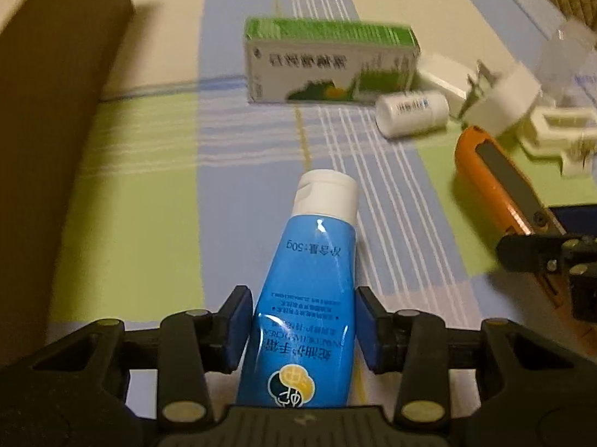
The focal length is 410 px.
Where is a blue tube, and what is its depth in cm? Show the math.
Position in the image: (309, 286)
Edge pixels: (263, 284), (354, 296)
Apparent size = √((354 − 263)² + (296 − 284)²) = 92 px
Physical size ≈ 3.4 cm
Depth = focal length × physical size ÷ apparent size = 410 × 3.4 ÷ 92 = 15.2 cm
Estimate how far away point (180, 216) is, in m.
0.229
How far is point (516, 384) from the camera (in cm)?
6.2
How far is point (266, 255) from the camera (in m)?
0.218
